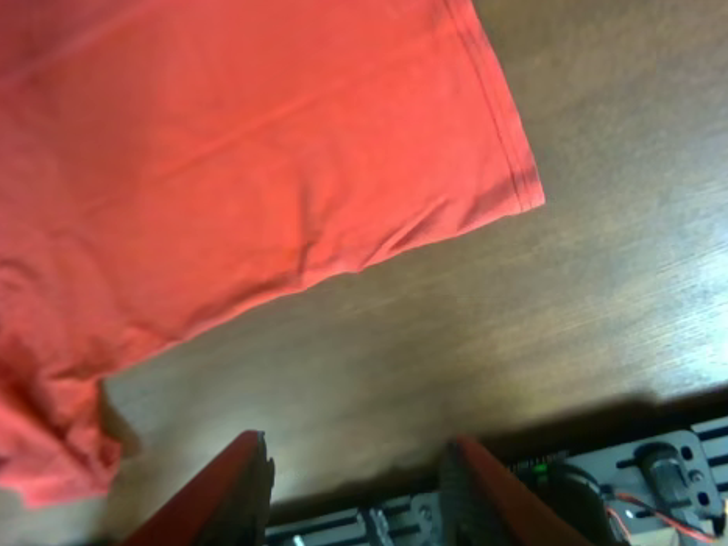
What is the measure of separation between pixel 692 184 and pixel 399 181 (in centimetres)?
18.1

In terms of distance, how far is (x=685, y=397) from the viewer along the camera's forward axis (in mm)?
345

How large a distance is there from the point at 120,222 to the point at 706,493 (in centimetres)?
45.9

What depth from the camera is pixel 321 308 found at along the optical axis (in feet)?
1.263

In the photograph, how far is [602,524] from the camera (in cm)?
29.8

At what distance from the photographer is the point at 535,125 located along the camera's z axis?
32.3 centimetres

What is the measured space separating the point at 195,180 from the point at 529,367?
0.922ft

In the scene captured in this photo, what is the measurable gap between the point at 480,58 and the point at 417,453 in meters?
0.290

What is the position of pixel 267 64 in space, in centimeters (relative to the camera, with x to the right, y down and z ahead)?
(-6.7, -14.4, 34.7)

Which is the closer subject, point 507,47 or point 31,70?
point 507,47

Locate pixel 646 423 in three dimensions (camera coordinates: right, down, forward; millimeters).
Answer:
(197, 105, 355)

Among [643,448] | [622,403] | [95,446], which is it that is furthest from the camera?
[95,446]

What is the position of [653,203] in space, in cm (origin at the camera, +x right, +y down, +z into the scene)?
(18.2, -4.4, 32.0)

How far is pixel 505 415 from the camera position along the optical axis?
37.6 cm

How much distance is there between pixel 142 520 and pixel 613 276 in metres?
0.468

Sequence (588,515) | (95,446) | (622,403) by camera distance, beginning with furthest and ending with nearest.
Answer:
1. (95,446)
2. (622,403)
3. (588,515)

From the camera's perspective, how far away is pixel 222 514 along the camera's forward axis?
0.221 feet

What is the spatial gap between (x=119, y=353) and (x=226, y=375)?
0.098 m

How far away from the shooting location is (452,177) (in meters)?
0.339

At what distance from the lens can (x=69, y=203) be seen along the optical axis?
0.409m

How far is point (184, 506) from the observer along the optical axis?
0.064 metres

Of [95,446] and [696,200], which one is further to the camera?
[95,446]
